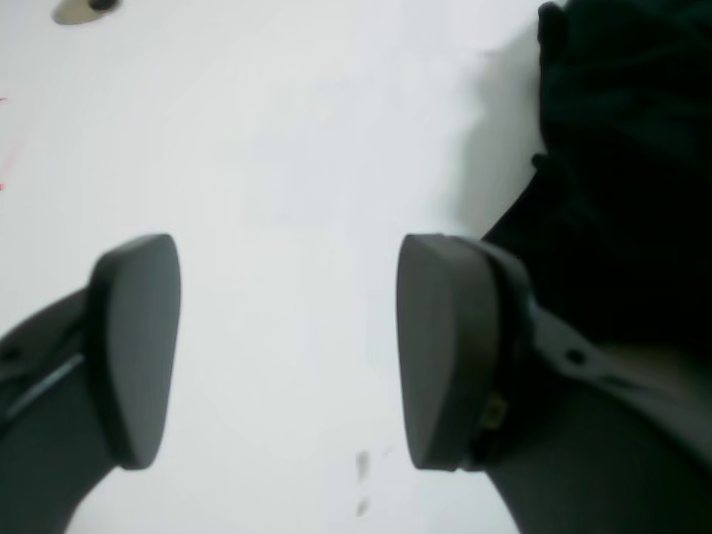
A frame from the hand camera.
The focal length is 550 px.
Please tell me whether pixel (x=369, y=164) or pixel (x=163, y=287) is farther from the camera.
pixel (x=369, y=164)
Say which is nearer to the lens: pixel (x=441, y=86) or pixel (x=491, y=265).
pixel (x=491, y=265)
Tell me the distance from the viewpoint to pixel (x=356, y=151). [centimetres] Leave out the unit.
33.4
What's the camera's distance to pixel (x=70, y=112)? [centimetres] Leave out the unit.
39.5
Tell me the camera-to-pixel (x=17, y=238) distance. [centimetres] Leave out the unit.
30.6
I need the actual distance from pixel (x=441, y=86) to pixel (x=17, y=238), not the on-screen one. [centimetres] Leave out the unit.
28.2
